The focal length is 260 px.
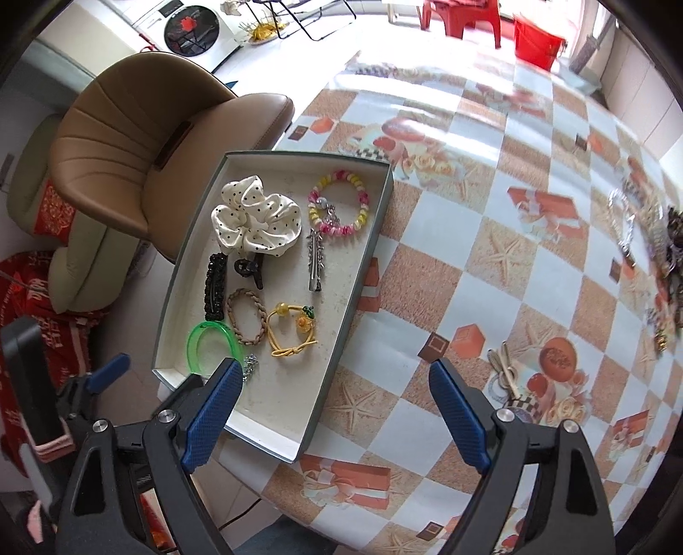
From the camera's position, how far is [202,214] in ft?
0.890

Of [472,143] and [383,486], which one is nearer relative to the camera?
[383,486]

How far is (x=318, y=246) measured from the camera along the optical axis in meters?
0.243

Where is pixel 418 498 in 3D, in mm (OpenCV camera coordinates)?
(81, 200, 186)

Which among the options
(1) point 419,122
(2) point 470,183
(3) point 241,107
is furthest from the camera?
(3) point 241,107

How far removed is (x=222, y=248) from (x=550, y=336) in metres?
0.325

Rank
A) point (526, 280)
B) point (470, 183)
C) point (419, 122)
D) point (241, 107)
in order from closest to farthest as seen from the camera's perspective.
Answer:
point (526, 280) → point (470, 183) → point (419, 122) → point (241, 107)

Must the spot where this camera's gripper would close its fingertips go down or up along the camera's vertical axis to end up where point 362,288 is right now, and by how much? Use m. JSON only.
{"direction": "up", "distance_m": 0.039}

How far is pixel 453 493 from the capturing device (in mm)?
178

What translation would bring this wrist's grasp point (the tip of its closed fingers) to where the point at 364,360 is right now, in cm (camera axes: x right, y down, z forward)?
(2.5, 2.5, 9.7)

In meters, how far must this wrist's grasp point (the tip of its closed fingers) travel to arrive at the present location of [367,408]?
0.115

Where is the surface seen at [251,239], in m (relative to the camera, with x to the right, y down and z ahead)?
(-0.083, -0.051, 0.246)

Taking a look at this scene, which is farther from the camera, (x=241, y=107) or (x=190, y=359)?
(x=241, y=107)

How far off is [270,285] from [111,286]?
1288 millimetres

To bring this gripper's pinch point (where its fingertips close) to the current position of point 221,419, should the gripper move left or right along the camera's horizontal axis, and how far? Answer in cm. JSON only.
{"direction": "left", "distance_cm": 4.7}

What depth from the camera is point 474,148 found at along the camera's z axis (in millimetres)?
226

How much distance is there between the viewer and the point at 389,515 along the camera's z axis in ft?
0.611

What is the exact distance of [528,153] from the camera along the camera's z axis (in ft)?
0.679

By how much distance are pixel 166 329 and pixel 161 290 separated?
0.998m

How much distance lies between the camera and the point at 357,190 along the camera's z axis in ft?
0.795

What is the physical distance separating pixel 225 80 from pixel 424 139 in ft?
6.249

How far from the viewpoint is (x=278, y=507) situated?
21.3 centimetres

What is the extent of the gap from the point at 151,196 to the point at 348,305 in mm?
670

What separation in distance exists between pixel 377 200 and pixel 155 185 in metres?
0.648

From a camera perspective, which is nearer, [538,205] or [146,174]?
[538,205]

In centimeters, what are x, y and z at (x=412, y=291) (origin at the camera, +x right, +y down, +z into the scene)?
(6.8, 0.0, 22.4)

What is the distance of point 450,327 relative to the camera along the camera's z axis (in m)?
0.210
